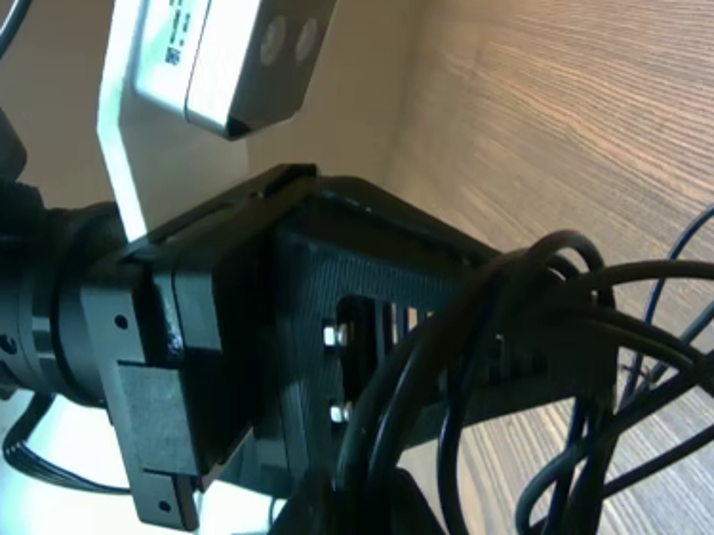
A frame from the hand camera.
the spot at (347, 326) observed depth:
5.5 in
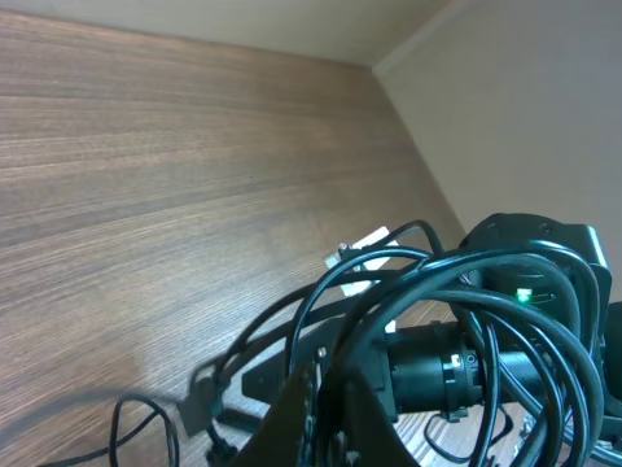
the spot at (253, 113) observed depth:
23.6 in
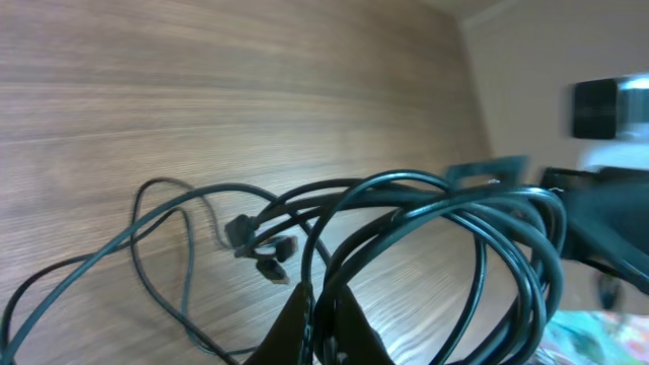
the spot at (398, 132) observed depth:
22.6 in
